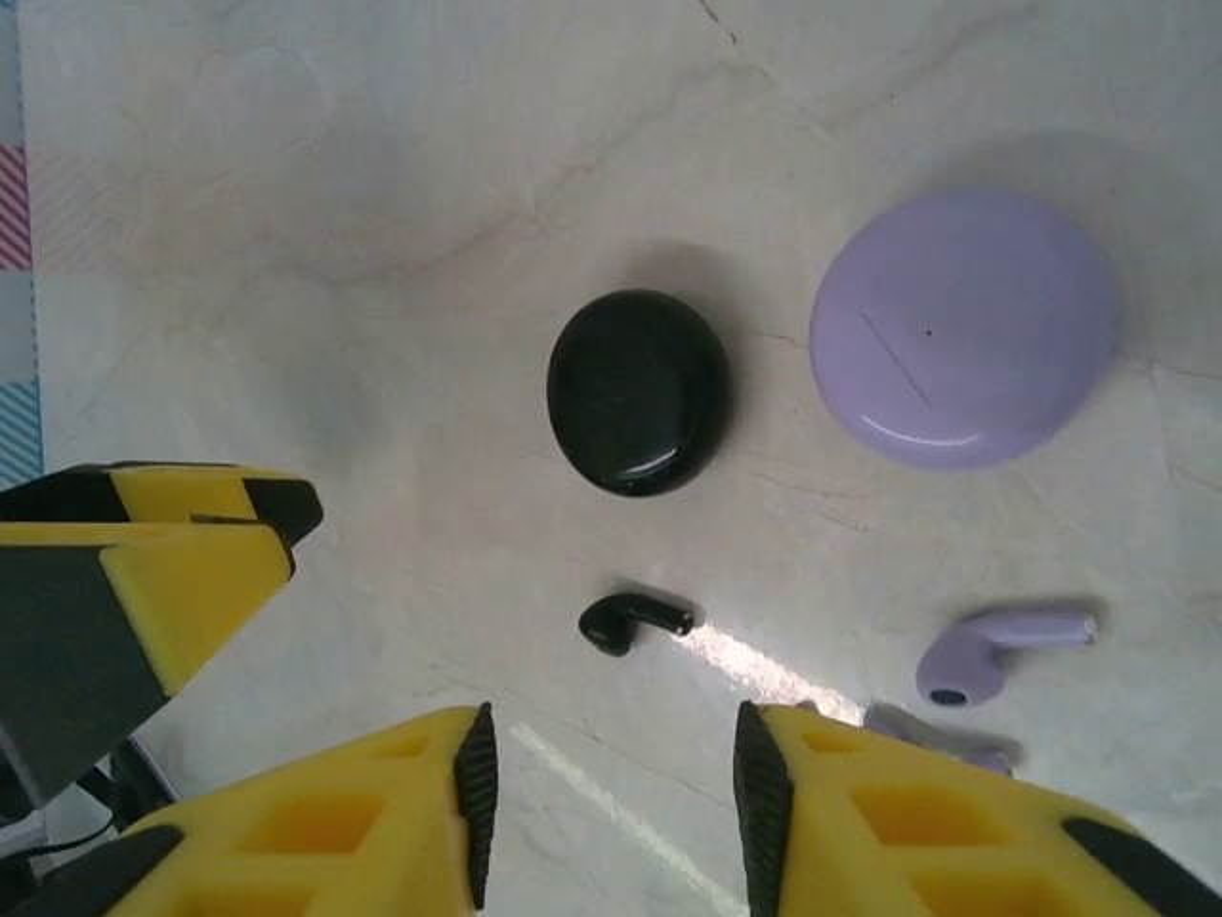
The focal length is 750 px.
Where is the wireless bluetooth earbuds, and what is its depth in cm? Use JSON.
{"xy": [997, 656], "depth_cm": 14.6}
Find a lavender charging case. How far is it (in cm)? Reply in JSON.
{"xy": [965, 325], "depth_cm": 12.3}
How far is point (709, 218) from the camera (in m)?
0.174
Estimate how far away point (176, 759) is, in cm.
46.4
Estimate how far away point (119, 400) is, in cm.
43.8
